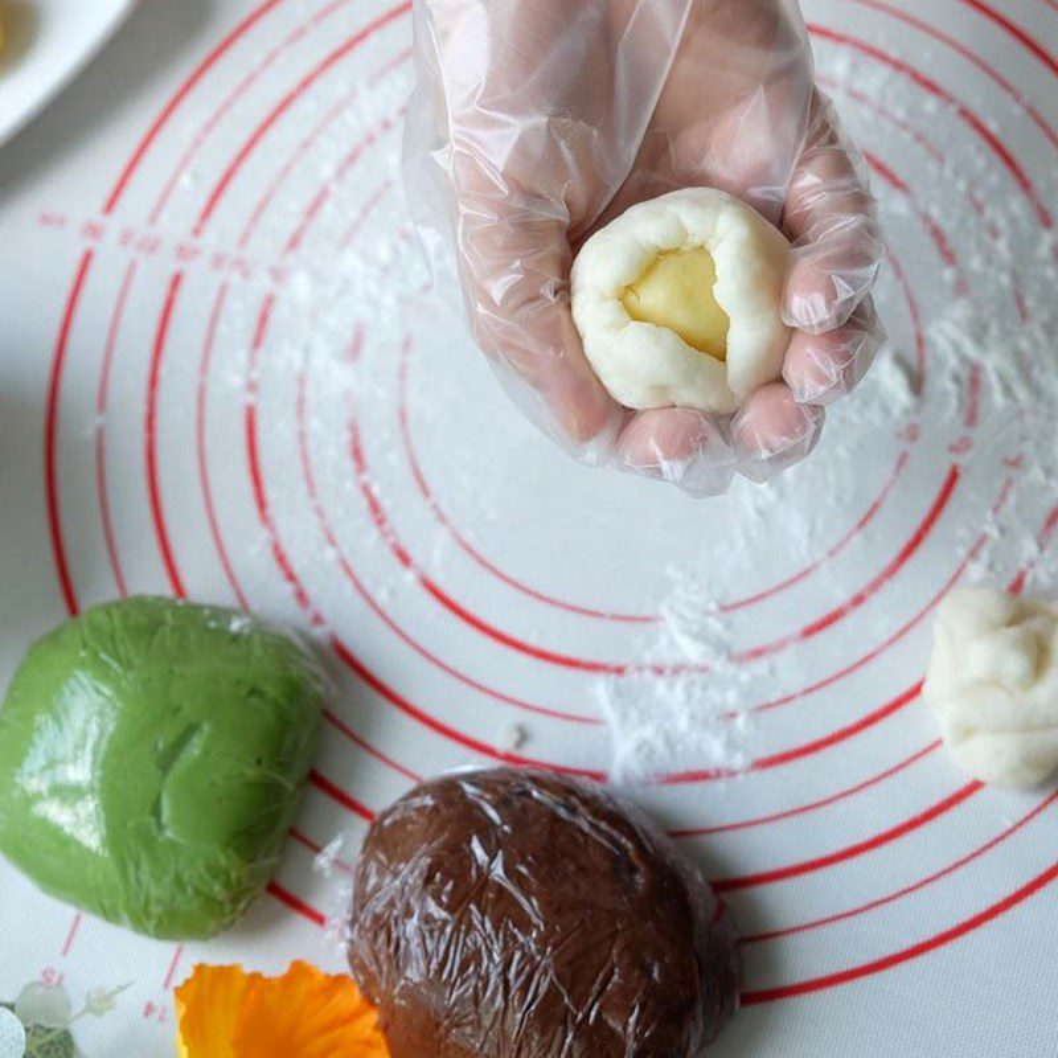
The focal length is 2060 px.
Input: Planning a pinch grasp on the small white dough piece at pixel (663, 349): how wide is it? (Unit: centimetres)
Output: roughly 4.7 centimetres
